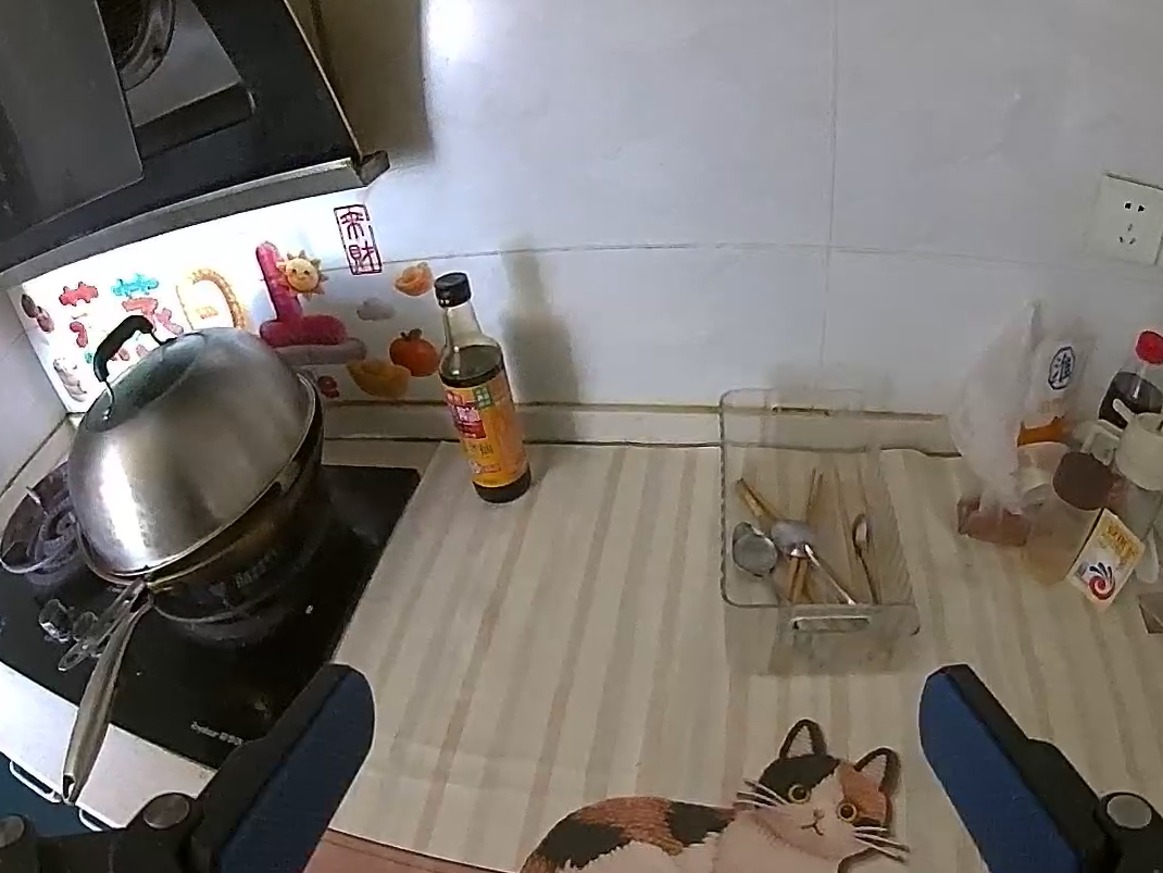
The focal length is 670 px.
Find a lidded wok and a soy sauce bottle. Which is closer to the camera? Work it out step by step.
Lidded wok: pixel (198, 464), depth ~ 47.2 cm
Soy sauce bottle: pixel (480, 394), depth ~ 60.3 cm
Depths: 47.2 < 60.3
Closer: lidded wok
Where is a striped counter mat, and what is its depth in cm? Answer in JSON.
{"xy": [573, 607], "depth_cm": 59.2}
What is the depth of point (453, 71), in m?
0.493
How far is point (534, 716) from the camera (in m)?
0.510
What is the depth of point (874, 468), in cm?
69.1
